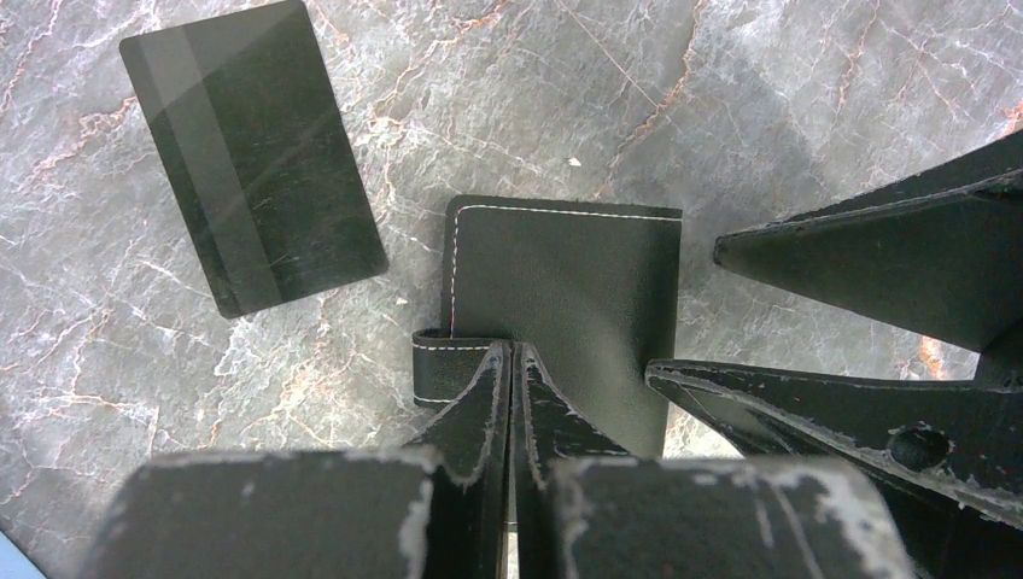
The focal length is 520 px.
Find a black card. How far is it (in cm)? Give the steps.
Pixel: (228, 71)
Opposite edges: (170, 182), (343, 127)
Size in pixels = sqrt((343 - 170)^2 + (182 - 127)^2) = 182 px
True size: about 5.4 cm
Distance from the camera = focal length * true size / size in pixels = 520 * 5.4 / 182 = 15.4 cm
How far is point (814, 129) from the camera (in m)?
0.181
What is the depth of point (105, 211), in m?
0.153
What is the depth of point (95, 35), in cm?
14.7
